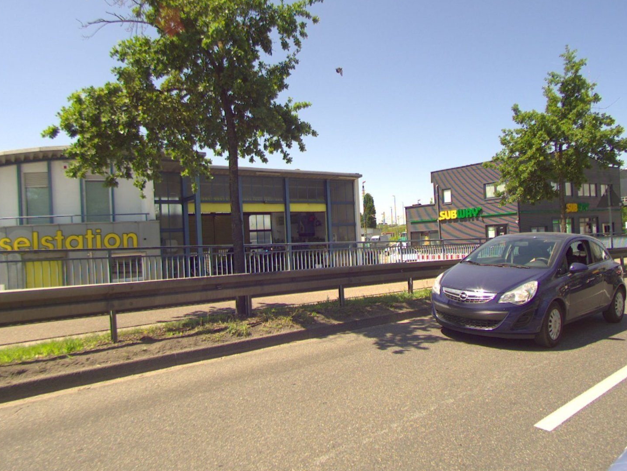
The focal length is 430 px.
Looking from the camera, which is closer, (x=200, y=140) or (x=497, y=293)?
(x=497, y=293)

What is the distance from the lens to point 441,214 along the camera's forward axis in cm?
3739

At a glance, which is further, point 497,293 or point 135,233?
point 135,233

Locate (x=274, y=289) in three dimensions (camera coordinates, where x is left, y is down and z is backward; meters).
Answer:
(0.59, 0.77, -6.48)

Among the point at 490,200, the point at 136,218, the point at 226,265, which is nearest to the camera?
the point at 136,218

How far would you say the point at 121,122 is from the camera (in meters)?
7.33

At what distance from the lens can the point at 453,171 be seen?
3676cm

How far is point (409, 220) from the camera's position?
4020cm

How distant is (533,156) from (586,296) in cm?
892

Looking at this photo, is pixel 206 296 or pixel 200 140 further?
pixel 200 140

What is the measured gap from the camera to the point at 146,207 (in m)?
18.0

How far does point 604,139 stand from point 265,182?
15905 mm

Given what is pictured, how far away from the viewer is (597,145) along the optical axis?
14.1 meters

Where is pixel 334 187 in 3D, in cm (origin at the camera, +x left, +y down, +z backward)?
(-131, -295, -2758)

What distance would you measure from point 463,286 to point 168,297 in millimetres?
3967

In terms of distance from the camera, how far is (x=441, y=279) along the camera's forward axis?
264 inches

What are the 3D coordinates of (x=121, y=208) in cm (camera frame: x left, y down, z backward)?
(824, -113, -1823)

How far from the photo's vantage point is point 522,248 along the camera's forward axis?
7900 millimetres

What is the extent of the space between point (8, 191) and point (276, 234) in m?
21.5

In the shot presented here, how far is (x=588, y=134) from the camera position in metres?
13.5

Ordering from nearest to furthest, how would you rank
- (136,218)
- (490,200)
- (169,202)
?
(136,218), (169,202), (490,200)

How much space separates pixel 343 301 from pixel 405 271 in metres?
1.30

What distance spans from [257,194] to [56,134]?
18171mm
